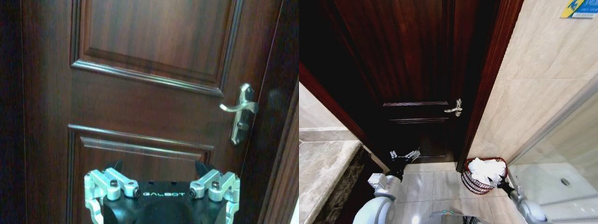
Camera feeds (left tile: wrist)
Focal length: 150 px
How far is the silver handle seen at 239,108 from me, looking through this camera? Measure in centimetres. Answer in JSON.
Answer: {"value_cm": 40}
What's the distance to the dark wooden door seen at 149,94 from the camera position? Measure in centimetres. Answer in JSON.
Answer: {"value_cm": 42}
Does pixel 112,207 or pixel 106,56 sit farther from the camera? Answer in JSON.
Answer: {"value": "pixel 106,56"}
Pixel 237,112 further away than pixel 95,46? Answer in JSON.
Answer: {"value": true}
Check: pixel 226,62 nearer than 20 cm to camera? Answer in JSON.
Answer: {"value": false}
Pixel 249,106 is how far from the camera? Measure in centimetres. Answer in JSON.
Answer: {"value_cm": 40}
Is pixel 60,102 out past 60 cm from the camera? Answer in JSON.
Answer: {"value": false}
